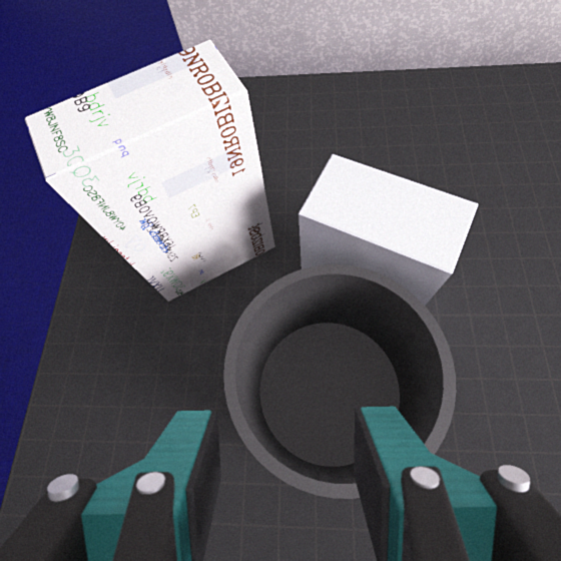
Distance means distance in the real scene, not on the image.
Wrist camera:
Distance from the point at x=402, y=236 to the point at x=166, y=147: 4.0 in
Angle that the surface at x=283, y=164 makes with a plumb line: 90 degrees
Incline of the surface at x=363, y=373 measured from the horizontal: 0 degrees
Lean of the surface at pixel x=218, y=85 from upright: 90 degrees
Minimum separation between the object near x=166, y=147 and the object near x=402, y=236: 1.2 in
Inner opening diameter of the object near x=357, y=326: 3.3 in
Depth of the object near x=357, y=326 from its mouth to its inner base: 2.8 in
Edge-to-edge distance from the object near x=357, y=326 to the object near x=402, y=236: 0.2 in
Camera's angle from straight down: 23 degrees
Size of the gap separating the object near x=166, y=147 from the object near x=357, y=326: 2.1 in
